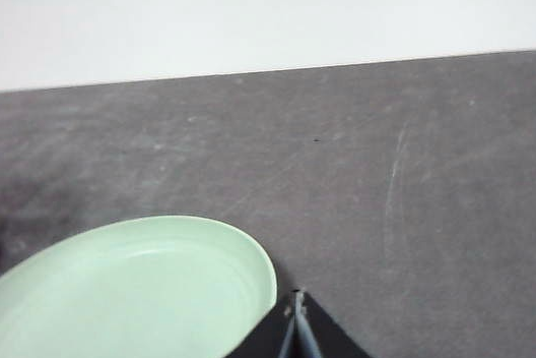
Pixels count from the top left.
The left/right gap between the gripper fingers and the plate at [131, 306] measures 111 mm left.
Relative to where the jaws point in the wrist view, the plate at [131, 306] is 97 mm down.
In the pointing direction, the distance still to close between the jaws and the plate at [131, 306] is 152 mm.
